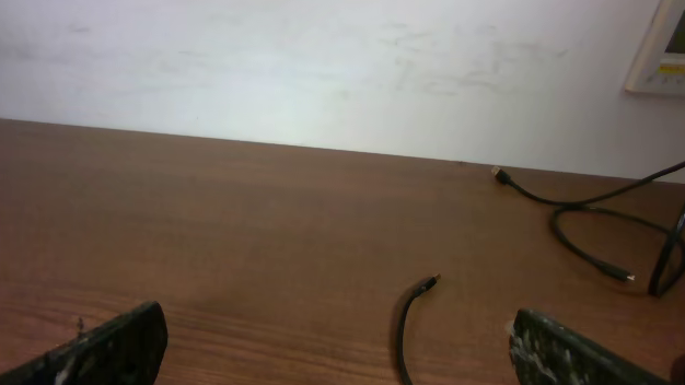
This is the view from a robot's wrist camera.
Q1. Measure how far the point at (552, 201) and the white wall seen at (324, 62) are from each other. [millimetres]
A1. 399

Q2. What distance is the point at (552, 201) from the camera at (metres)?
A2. 0.506

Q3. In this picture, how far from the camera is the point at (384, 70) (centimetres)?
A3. 56.0

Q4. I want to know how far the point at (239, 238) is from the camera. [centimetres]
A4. 39.9

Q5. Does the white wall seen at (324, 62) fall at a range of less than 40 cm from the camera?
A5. No

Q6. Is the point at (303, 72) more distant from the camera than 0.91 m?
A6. No

